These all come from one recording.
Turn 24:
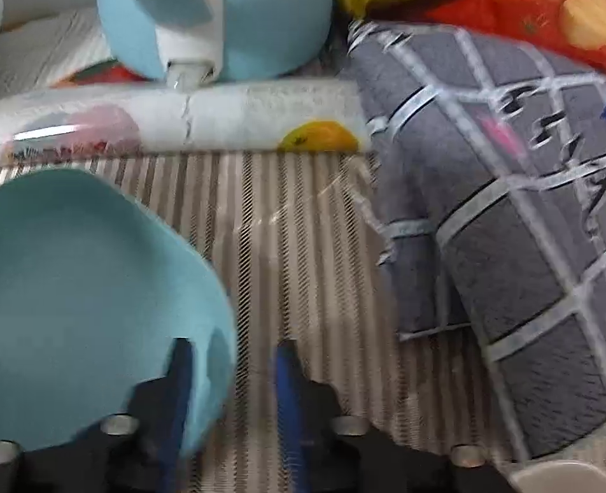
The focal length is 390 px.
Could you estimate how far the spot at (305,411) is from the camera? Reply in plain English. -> About 86 millimetres.
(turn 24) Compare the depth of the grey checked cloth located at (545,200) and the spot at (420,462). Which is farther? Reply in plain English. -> My answer is the grey checked cloth located at (545,200).
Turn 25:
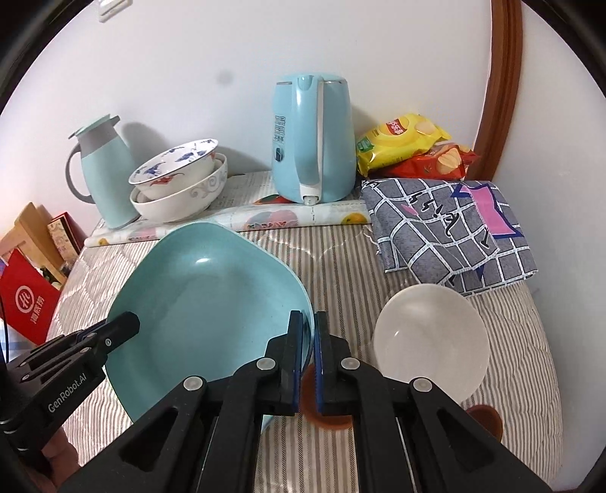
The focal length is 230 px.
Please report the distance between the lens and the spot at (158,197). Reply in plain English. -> Estimated at 312 millimetres.
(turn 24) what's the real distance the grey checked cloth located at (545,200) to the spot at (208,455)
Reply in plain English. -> Close to 160 millimetres.
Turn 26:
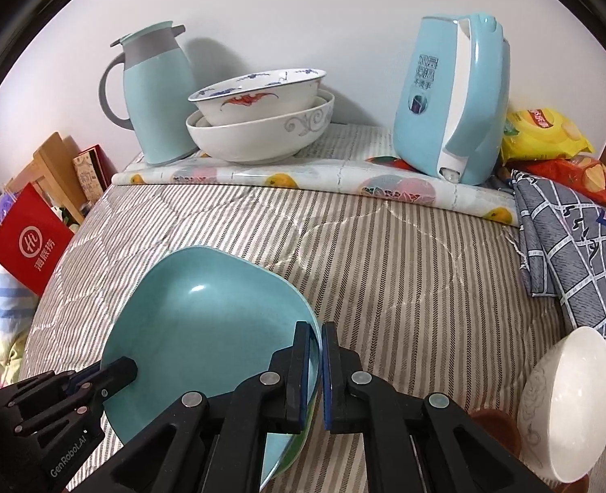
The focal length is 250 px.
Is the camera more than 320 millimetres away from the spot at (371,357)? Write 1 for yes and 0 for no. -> 0
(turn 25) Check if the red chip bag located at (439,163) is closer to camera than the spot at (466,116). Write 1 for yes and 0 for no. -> 1
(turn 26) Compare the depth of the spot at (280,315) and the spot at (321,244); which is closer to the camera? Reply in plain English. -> The spot at (280,315) is in front.
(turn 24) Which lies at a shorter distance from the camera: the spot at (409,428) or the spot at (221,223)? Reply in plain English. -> That's the spot at (409,428).
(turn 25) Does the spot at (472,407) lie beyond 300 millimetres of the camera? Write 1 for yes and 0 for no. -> 0
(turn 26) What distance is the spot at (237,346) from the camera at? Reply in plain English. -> 140 millimetres from the camera.
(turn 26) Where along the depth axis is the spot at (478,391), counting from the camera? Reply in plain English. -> I'd say 131 millimetres.
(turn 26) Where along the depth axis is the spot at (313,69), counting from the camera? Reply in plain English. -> It's roughly 328 millimetres from the lens.
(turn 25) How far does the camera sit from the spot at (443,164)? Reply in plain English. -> 302 millimetres.
